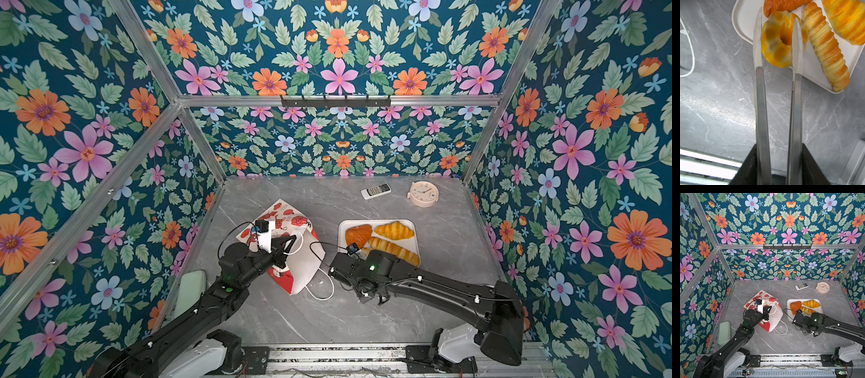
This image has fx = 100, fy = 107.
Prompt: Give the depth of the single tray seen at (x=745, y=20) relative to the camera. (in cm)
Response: approximately 20.3 cm

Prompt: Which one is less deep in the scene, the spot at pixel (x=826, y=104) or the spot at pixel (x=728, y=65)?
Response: the spot at pixel (x=728, y=65)

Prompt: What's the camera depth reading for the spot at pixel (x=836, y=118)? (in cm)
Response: approximately 29.5 cm

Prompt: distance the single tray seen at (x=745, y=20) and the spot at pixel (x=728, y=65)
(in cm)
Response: approximately 8.9 cm

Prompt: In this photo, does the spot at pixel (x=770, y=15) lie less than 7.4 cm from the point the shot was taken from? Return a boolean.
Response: false

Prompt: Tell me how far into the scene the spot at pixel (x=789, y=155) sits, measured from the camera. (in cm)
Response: approximately 7.4 cm

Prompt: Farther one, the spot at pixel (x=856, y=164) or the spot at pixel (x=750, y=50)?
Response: the spot at pixel (x=856, y=164)

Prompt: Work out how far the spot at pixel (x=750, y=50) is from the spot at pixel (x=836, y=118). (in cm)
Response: approximately 28.9 cm

